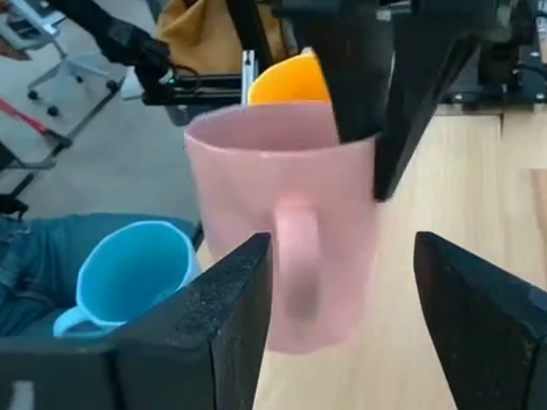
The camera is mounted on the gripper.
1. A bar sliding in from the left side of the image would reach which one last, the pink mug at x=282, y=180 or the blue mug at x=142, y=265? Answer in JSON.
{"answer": "the pink mug"}
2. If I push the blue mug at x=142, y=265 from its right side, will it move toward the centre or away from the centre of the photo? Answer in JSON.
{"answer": "away from the centre"}
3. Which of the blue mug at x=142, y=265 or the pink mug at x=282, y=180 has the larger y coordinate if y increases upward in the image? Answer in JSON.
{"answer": "the pink mug"}
